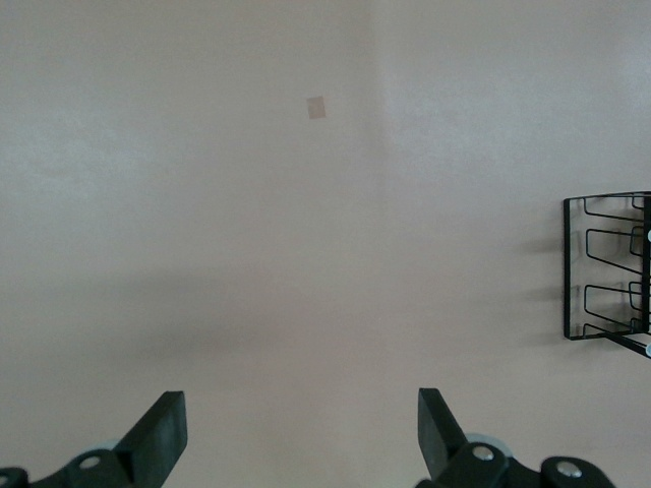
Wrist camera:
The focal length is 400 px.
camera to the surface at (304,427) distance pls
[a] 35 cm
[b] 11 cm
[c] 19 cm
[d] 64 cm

d

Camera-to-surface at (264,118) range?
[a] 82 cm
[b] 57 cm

b

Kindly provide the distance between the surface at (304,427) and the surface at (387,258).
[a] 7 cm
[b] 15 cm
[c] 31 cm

c

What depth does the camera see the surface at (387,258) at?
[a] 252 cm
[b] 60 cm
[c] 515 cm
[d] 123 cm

b

